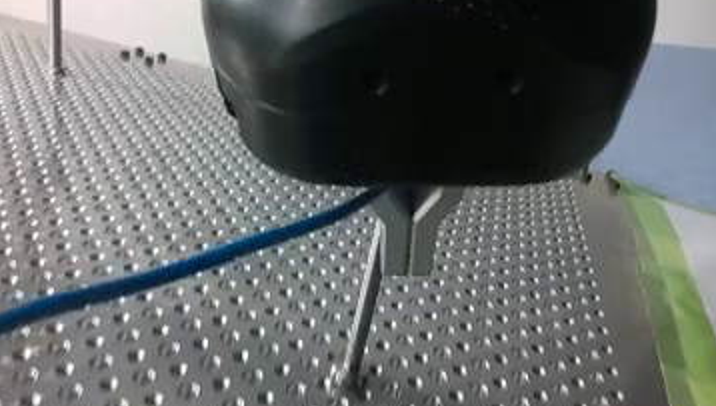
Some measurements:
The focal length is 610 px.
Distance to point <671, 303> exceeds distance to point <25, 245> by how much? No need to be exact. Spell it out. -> nine centimetres
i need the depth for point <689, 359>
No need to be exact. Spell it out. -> thirty-five centimetres
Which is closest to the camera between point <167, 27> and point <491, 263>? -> point <491, 263>
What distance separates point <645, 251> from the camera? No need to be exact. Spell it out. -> forty-nine centimetres
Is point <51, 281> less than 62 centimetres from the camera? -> yes
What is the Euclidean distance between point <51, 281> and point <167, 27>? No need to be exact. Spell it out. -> one hundred two centimetres
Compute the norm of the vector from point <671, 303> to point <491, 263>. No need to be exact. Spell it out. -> thirteen centimetres
